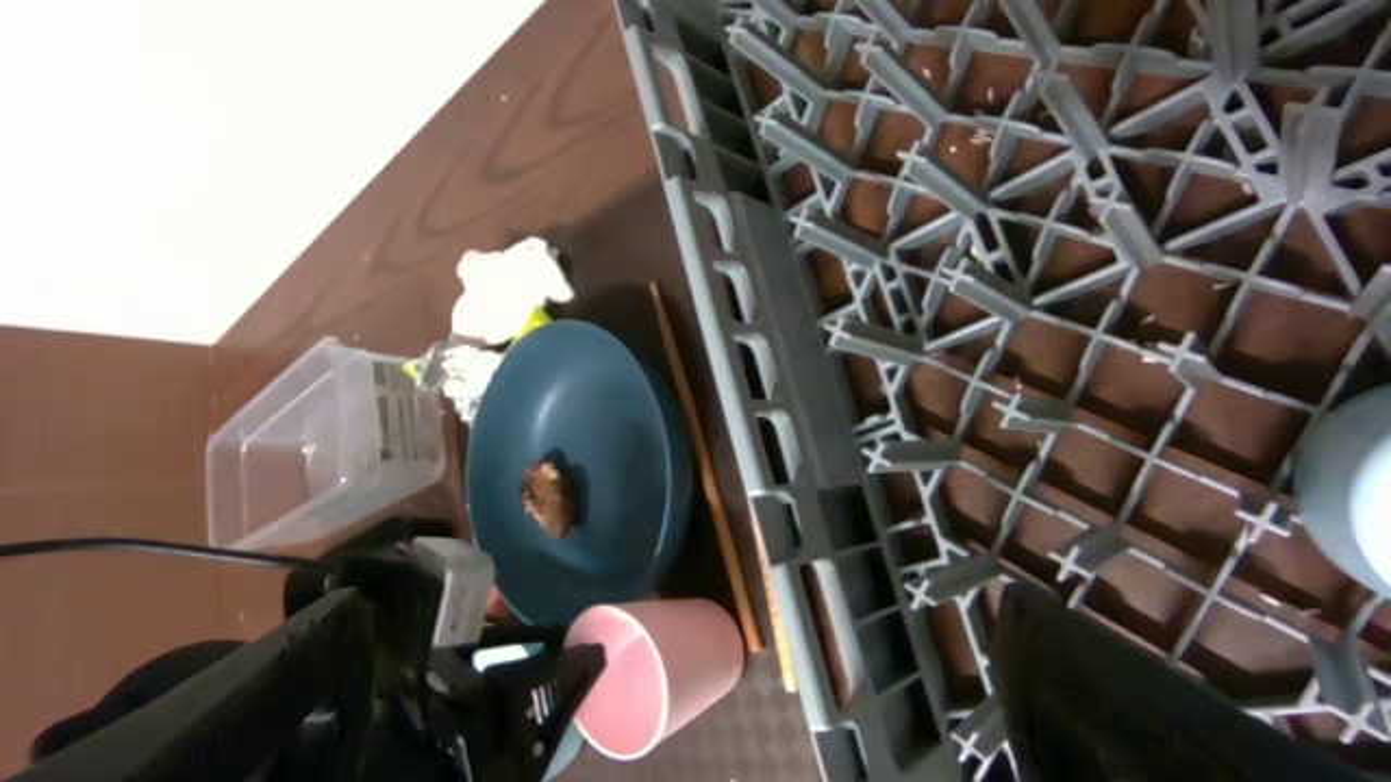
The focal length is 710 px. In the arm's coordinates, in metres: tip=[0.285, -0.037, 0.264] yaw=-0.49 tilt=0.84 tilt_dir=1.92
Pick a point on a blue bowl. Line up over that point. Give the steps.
Blue bowl: pixel (577, 409)
Where the gripper would land: (1085, 516)
Gap right in the picture ≈ -0.328 m
Gap up in the picture ≈ 0.055 m
Picture right, in the arm's axes = (cos(yaw), sin(yaw)) = (cos(-0.49), sin(-0.49)) = (0.882, -0.471)
Picture up, in the arm's axes = (-sin(yaw), cos(yaw)) = (0.471, 0.882)
Move = gap right * picture right + gap up * picture up = -0.328 * (0.882, -0.471) + 0.055 * (0.471, 0.882) = (-0.263, 0.203) m
Target = tip + move = (0.285, -0.037) + (-0.263, 0.203) = (0.022, 0.166) m
Distance to move = sqrt((-0.263)^2 + 0.203^2) = 0.332 m
Lined up before moving (within 0.02 m)? 0.332 >= 0.02, so no
